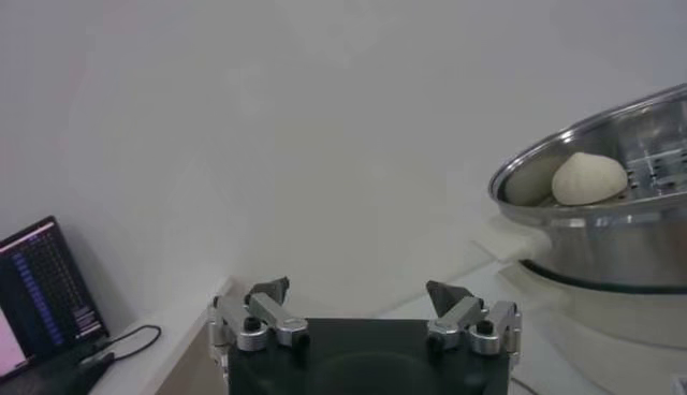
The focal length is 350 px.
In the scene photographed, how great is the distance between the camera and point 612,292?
10.77 inches

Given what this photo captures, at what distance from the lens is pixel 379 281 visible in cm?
69.4

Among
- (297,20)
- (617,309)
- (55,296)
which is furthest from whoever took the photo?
(55,296)

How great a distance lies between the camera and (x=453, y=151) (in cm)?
64.8

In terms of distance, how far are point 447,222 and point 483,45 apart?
0.322m

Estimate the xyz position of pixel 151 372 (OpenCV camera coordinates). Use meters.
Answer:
(-0.230, 0.207, 0.416)

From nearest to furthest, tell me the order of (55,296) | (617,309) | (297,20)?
(617,309)
(297,20)
(55,296)

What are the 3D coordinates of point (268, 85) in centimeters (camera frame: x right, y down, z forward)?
(-13.5, -20.1, 62.4)

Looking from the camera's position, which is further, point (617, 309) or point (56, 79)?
point (56, 79)

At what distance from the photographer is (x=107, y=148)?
0.647 metres

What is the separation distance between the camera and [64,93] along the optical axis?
62.9 cm

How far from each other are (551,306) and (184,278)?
0.628 metres

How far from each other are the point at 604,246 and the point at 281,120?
516 millimetres

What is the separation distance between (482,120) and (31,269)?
2.890 feet

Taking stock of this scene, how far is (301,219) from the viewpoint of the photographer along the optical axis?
670mm

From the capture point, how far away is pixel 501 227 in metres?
0.352

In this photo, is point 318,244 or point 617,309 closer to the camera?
point 617,309

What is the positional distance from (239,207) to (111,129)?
0.272 metres

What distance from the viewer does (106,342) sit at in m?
0.630

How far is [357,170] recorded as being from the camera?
2.143 ft

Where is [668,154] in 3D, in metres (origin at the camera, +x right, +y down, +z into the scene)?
(0.379, -0.053, 0.410)

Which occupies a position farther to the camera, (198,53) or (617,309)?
(198,53)

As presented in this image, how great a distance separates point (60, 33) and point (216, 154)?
1.090 feet
